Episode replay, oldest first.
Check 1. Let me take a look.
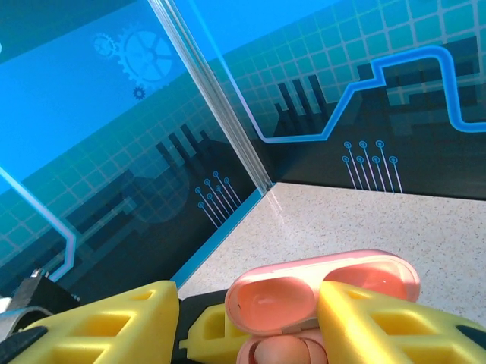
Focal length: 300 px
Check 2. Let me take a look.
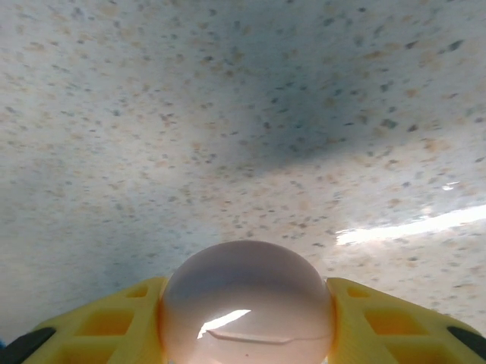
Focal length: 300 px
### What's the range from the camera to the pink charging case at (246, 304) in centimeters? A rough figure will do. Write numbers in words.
Seven centimetres

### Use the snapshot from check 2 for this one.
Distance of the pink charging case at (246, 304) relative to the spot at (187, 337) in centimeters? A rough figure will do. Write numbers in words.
Two centimetres

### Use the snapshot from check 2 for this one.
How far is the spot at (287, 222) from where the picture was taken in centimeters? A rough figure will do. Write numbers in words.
Fourteen centimetres

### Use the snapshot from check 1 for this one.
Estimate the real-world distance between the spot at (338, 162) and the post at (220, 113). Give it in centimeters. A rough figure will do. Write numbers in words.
Thirty-six centimetres

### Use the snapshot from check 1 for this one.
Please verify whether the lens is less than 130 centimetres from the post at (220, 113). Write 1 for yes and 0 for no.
1

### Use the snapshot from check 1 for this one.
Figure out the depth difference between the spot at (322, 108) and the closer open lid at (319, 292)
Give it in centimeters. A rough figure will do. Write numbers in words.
Fifty-five centimetres

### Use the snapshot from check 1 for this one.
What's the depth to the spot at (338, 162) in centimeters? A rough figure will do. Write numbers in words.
Seventy-one centimetres

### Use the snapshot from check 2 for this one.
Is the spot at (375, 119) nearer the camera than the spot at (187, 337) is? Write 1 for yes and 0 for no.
0

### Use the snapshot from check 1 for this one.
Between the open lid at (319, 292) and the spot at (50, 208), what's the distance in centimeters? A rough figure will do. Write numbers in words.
Sixty-nine centimetres

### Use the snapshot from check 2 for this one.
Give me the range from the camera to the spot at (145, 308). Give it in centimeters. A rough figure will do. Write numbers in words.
Seven centimetres

